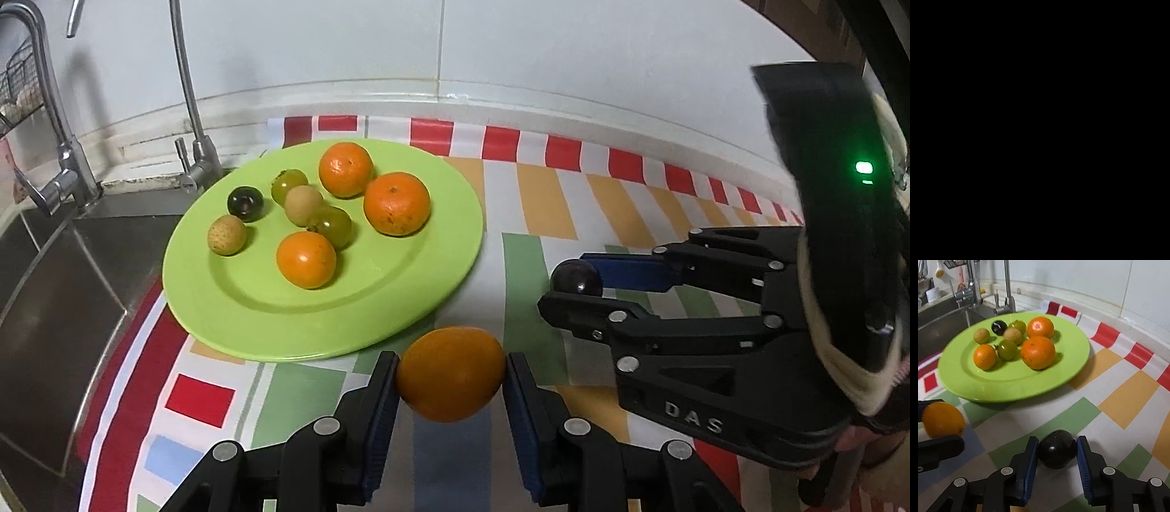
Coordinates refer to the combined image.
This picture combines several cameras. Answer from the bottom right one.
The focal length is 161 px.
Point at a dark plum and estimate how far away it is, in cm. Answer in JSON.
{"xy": [1058, 449], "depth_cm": 10.6}
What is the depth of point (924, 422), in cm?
8.5
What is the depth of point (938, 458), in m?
0.079
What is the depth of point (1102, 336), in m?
0.257
